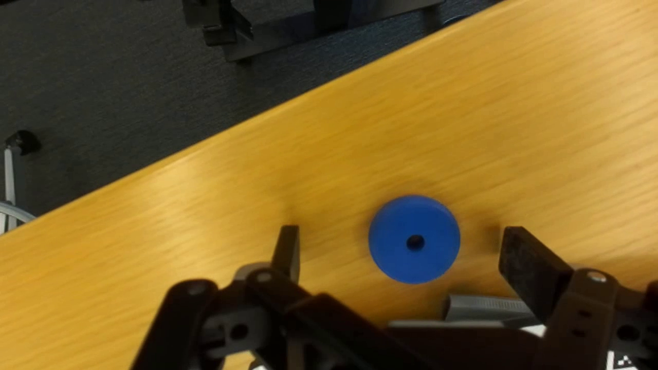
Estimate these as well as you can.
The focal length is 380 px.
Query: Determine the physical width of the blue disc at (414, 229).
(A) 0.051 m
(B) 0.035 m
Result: (B) 0.035 m
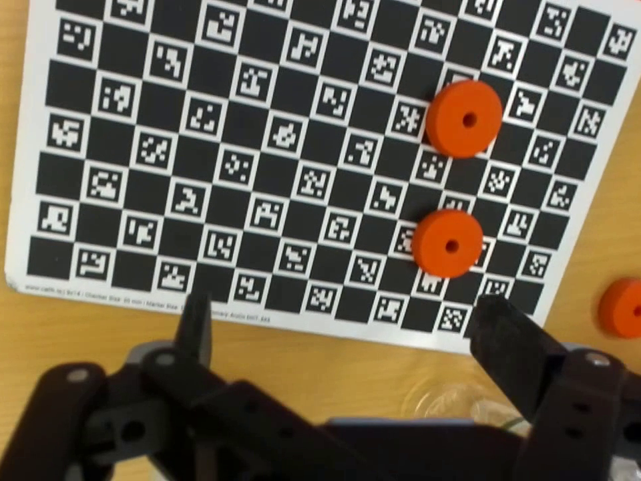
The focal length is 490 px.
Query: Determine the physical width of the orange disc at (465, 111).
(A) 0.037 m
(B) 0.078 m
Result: (A) 0.037 m
